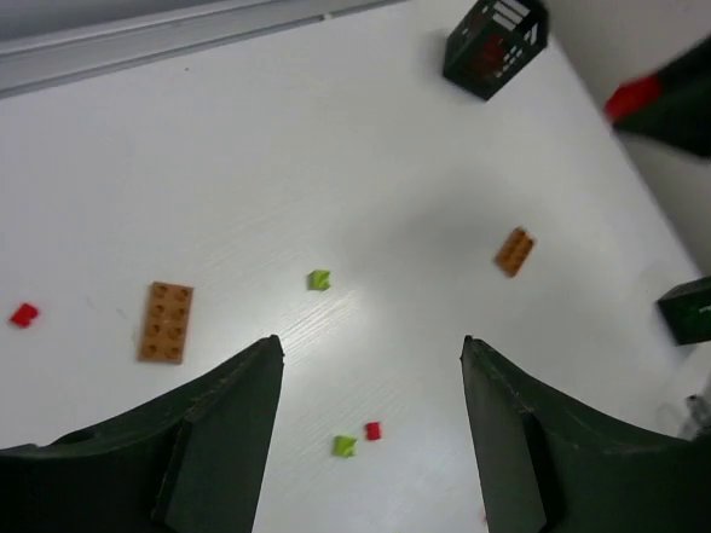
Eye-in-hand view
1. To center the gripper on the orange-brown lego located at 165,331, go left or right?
Left.
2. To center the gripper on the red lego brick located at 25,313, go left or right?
Left.
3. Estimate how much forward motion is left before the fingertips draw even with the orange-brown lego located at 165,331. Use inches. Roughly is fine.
5 inches.
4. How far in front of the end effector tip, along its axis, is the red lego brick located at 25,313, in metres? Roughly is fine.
0.13 metres.
